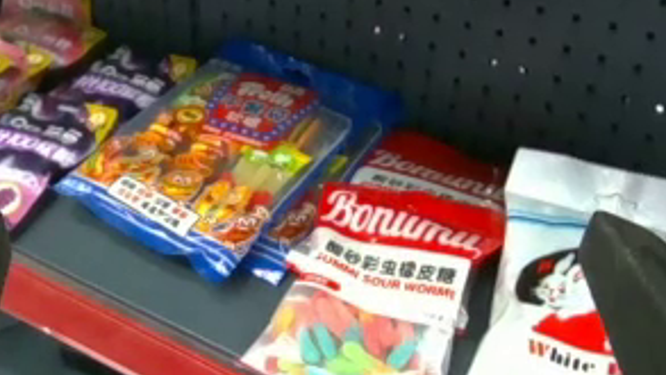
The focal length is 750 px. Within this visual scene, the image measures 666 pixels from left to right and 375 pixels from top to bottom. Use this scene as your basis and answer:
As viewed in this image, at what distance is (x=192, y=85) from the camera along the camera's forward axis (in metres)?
0.636

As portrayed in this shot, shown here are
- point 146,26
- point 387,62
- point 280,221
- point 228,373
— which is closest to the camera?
point 228,373

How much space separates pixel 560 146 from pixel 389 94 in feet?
0.467

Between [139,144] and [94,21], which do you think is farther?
[94,21]

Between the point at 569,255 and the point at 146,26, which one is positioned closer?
the point at 569,255

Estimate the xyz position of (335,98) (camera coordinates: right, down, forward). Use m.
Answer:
(0.001, -0.071, 0.636)

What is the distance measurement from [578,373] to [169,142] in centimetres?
33.4

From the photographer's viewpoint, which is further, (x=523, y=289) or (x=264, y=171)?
(x=264, y=171)

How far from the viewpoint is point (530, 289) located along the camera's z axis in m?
0.470

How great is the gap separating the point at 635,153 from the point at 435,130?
0.155 meters

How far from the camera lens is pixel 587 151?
0.616 meters

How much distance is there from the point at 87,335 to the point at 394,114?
31.5 centimetres

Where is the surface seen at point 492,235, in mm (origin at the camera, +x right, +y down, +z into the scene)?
(103, 33, 505)

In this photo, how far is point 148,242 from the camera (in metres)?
0.506

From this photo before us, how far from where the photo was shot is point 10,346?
928 mm

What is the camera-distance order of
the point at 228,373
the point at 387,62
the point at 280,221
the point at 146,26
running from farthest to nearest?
the point at 146,26
the point at 387,62
the point at 280,221
the point at 228,373

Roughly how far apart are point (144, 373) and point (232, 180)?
155 millimetres

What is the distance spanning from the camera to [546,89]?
60.2 centimetres

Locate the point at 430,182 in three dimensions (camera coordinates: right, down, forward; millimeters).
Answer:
(73, -1, 587)

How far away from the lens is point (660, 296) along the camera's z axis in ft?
0.367

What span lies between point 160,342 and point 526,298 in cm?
23.1

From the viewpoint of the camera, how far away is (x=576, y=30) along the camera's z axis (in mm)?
567

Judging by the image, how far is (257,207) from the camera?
532 millimetres
